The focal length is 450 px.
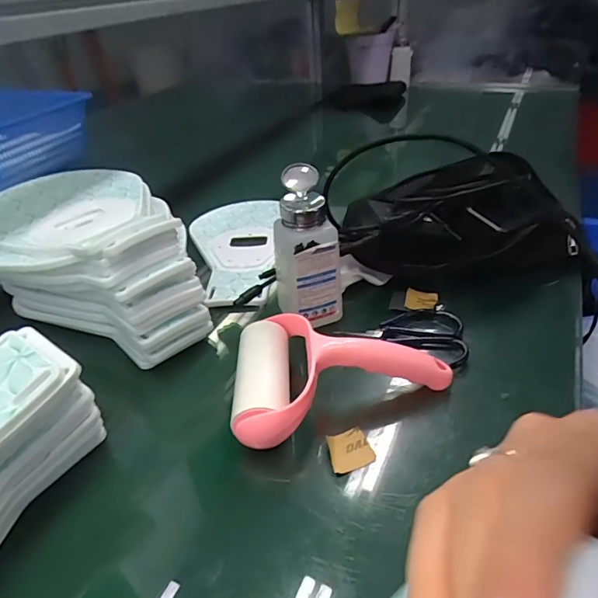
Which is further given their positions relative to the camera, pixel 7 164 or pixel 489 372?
pixel 7 164

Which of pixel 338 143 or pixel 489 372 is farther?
pixel 338 143

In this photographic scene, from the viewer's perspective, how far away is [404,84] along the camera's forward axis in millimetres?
1127

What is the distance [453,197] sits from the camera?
480 millimetres

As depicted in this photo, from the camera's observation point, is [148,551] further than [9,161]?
Yes

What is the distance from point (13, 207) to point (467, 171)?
0.51m

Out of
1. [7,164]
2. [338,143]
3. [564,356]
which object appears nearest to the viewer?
[564,356]

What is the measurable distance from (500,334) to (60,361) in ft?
1.24

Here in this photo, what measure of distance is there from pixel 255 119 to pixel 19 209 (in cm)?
118.9

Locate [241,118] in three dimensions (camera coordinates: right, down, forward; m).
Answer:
(-0.202, -0.629, 1.567)

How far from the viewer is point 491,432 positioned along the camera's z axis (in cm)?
33.7

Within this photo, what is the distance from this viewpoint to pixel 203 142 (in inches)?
73.52

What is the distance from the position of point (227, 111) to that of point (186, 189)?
0.70 m

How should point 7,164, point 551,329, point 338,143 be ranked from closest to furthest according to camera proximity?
point 551,329 < point 7,164 < point 338,143

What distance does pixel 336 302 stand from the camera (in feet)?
1.43

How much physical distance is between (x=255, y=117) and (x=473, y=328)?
4.233 ft

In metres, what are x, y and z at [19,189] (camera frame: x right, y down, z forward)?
(-0.311, -0.122, 0.502)

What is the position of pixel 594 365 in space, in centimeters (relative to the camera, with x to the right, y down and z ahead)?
(41.0, 9.2, 62.5)

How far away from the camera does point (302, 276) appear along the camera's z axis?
40.7 cm

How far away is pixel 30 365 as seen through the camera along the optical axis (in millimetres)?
279

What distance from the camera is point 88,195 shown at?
19.50 inches

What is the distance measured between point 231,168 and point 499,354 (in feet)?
5.68

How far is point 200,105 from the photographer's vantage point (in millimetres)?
1674
